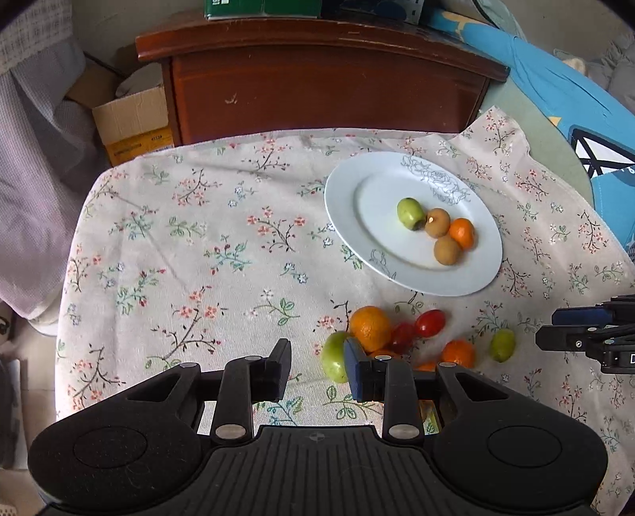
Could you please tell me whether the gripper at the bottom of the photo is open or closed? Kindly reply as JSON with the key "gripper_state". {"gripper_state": "open"}
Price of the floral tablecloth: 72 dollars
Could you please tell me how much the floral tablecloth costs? 72 dollars
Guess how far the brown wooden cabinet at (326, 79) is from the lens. 29.1 centimeters
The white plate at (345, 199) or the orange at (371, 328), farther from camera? The white plate
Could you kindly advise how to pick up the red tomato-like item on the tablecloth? Grip it gently to avoid squashing it.
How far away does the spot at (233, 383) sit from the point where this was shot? 8.4 centimeters
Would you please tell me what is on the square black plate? The plate is oval and white; it holds small fruits.
